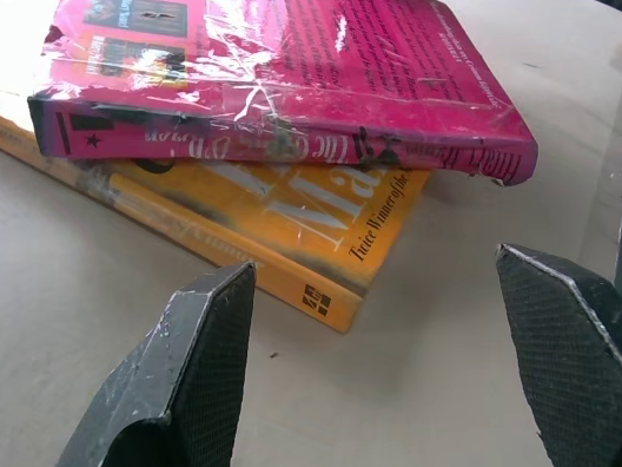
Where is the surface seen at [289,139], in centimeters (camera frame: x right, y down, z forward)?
(-0.8, -3.6, 17.9)

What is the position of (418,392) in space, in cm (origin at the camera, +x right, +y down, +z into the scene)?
(3.8, 5.6, 16.1)

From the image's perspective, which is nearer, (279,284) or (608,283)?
(608,283)

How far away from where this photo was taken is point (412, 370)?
0.542 ft

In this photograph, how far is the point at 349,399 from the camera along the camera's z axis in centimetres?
15.4

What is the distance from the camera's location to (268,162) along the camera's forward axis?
19.3cm

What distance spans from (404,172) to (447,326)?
72 millimetres

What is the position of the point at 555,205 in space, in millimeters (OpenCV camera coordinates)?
(140, -16, 258)

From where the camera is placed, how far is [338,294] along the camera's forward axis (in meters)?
0.163

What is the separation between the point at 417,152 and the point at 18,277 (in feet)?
0.512

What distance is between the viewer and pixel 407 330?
0.174 meters

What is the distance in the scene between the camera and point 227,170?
0.618 ft

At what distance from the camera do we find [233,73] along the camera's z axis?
7.43 inches

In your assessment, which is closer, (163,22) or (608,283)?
(608,283)

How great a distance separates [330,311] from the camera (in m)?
0.166

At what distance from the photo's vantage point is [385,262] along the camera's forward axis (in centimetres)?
19.0

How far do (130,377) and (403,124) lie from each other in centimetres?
15.9

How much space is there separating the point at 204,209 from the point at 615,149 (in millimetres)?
303

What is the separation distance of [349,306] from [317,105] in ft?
0.266

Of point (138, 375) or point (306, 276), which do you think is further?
point (306, 276)
